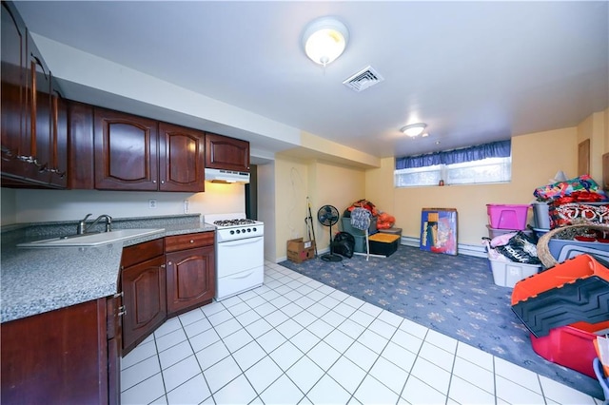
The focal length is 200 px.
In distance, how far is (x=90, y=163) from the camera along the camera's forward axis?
1.69 meters

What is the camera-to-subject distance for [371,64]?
1.57m

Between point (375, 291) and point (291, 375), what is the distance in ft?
4.89

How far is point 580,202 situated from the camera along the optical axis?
2250mm

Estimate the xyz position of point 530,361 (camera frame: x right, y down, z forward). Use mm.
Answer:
(1640, 1157, 1420)

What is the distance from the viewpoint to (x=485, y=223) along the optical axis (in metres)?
3.74

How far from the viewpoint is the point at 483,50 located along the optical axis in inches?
56.6

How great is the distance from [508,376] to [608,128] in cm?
312

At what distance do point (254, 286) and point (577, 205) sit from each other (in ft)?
12.8

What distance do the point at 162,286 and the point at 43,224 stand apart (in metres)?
1.12

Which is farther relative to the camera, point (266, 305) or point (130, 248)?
point (266, 305)

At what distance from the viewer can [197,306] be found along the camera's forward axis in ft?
6.98

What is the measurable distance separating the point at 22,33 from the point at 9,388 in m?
1.63

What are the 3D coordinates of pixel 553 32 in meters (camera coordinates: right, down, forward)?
(1.64, -1.12, 1.29)

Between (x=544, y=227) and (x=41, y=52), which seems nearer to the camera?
(x=41, y=52)

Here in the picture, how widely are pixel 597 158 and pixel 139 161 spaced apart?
523 cm

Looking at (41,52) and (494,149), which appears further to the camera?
(494,149)

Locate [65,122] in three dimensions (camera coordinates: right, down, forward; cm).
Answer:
(-193, -65, 158)

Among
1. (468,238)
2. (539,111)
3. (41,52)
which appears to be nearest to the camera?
(41,52)

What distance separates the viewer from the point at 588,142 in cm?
251

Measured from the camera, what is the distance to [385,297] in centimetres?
233

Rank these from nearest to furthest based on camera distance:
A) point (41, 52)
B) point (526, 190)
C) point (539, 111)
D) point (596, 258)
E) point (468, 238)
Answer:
1. point (41, 52)
2. point (596, 258)
3. point (539, 111)
4. point (526, 190)
5. point (468, 238)

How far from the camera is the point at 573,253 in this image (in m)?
1.94
